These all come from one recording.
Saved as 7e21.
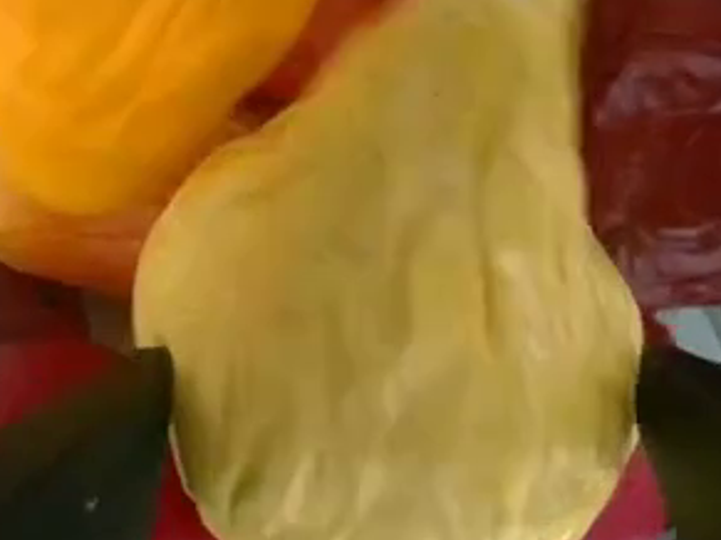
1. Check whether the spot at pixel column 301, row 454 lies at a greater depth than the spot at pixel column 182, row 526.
no
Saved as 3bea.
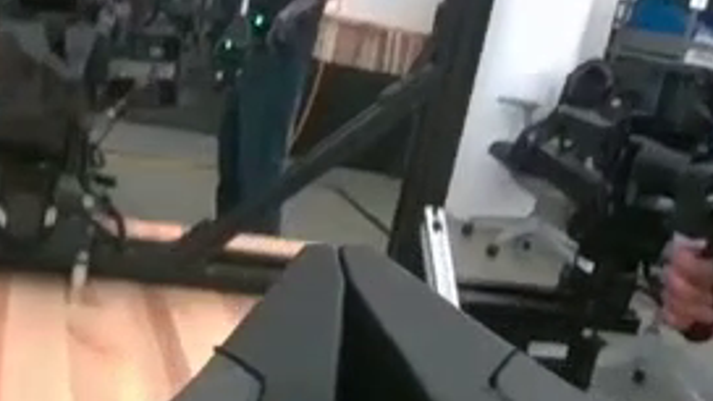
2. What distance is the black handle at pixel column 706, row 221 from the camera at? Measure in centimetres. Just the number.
78
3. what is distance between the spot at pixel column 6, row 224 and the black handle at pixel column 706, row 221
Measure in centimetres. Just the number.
60
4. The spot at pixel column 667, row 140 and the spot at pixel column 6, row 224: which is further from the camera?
spot at pixel column 667, row 140
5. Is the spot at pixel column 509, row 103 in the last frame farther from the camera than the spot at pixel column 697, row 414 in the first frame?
yes
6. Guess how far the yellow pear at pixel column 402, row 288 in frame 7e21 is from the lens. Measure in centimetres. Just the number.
10
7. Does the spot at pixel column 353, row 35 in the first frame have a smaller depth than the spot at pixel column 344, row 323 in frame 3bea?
no
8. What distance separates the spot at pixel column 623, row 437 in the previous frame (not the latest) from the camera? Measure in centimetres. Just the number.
11
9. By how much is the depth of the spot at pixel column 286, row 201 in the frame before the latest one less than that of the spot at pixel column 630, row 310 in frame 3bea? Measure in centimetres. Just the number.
84
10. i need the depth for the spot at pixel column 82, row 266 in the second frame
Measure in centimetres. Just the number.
70
